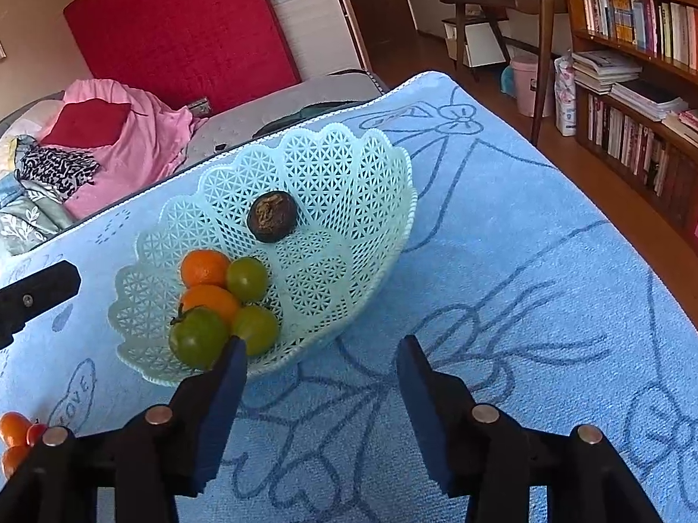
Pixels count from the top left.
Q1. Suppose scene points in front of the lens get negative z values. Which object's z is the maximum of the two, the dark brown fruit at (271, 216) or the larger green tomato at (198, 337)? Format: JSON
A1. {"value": "the larger green tomato"}

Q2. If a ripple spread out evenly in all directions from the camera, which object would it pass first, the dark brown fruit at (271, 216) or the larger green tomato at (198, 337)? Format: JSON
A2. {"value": "the larger green tomato"}

